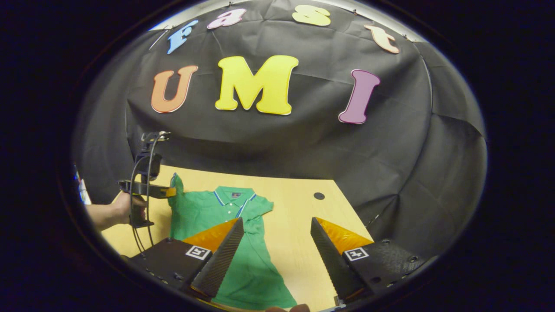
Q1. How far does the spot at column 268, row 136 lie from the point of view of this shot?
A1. 0.619 m.

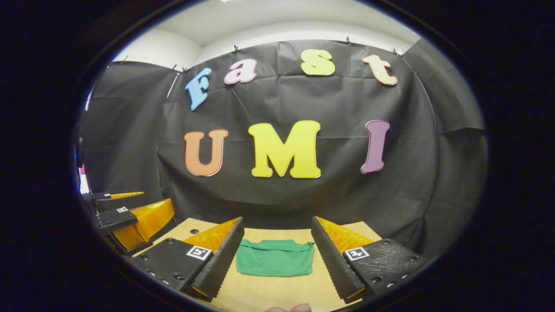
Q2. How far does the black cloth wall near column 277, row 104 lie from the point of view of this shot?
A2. 0.674 m.

